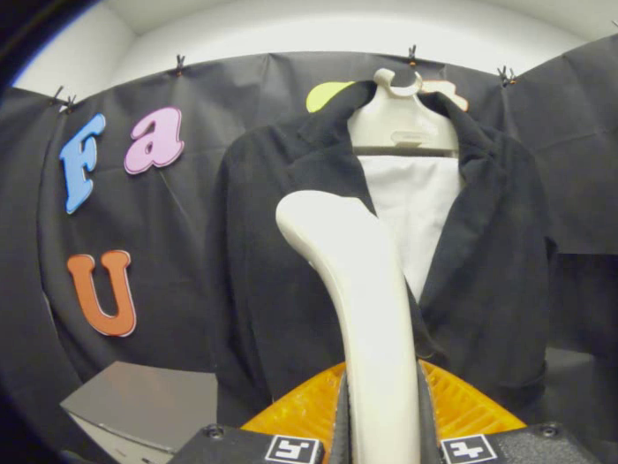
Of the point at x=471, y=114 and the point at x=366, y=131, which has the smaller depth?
The point at x=366, y=131.
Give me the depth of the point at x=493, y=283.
9.6 inches.
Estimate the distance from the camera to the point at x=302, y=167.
10.3 inches.
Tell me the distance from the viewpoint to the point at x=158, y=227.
26.6 inches.
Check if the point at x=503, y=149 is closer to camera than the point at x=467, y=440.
No.
